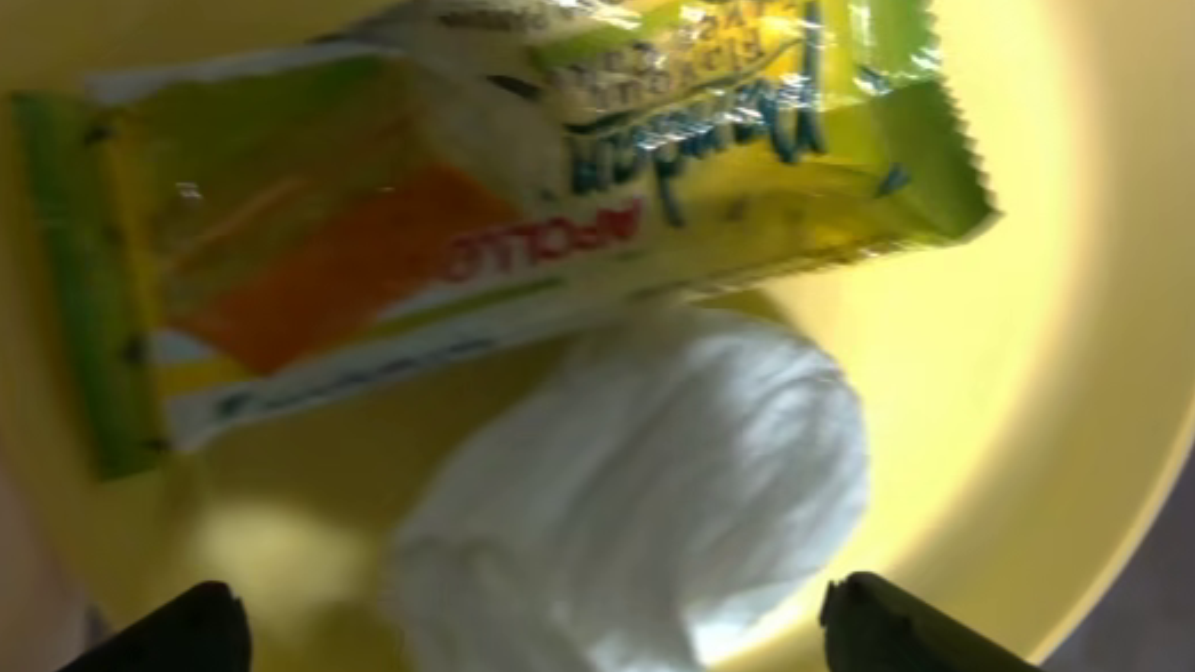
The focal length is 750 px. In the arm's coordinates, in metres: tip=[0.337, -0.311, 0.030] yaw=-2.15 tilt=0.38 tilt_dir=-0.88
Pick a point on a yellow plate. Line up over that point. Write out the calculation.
Yellow plate: pixel (1029, 344)
Going straight down, the gripper lands at: (522, 618)
Error right in the image ~ 0.090 m
Error up in the image ~ 0.034 m
Image right, in the arm's axes = (cos(yaw), sin(yaw)) = (cos(-2.15), sin(-2.15)) = (-0.547, -0.837)
Image up, in the arm's axes = (-sin(yaw), cos(yaw)) = (0.837, -0.547)
Move = error right * image right + error up * image up = 0.090 * (-0.547, -0.837) + 0.034 * (0.837, -0.547) = (-0.021, -0.094) m
Target = tip + move = (0.337, -0.311) + (-0.021, -0.094) = (0.316, -0.405) m
Length of the move = sqrt((-0.021)**2 + (-0.094)**2) = 0.096 m
Lined up to begin with (within 0.02 m)? 0.096 >= 0.02, so no
